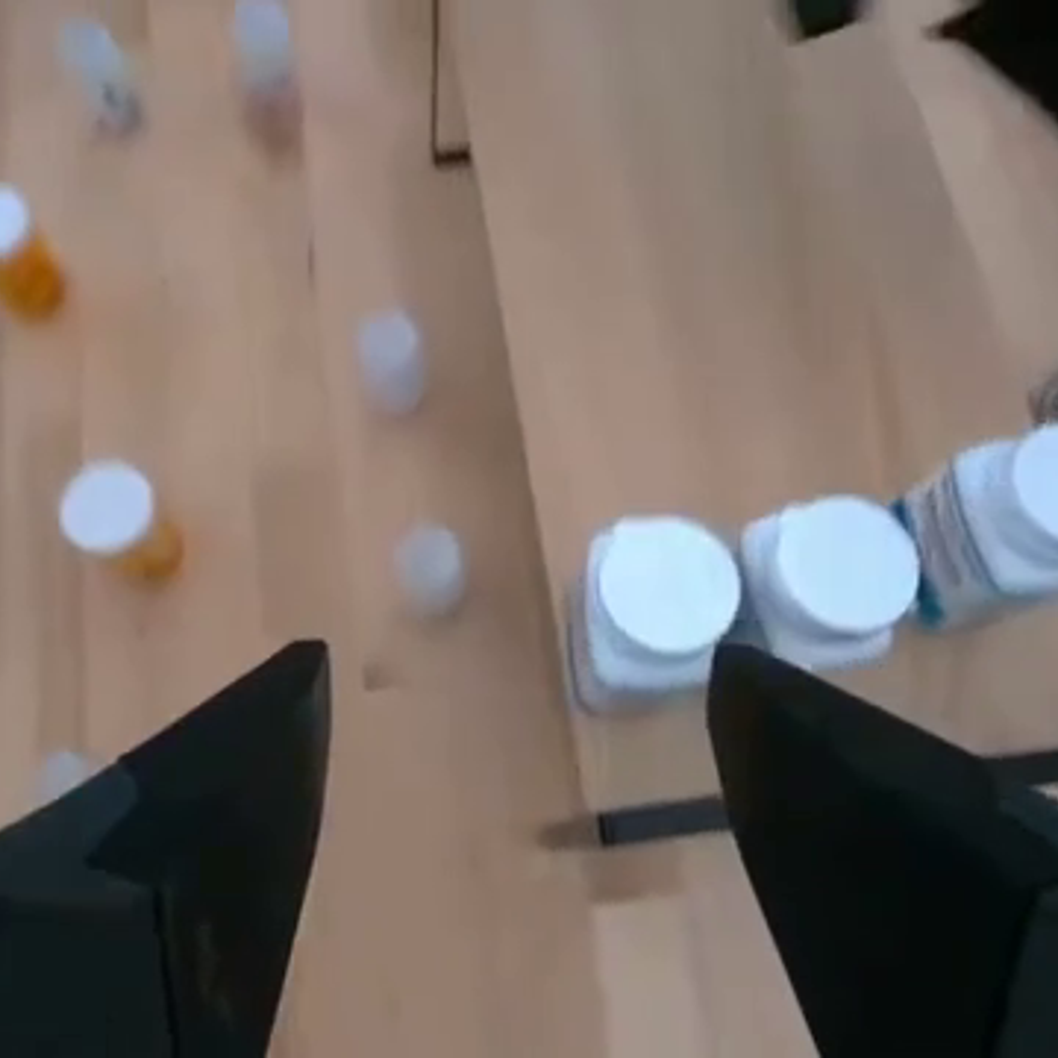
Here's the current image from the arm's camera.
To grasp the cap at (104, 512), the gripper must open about 4.4 centimetres.
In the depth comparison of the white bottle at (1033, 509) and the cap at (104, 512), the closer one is the white bottle.
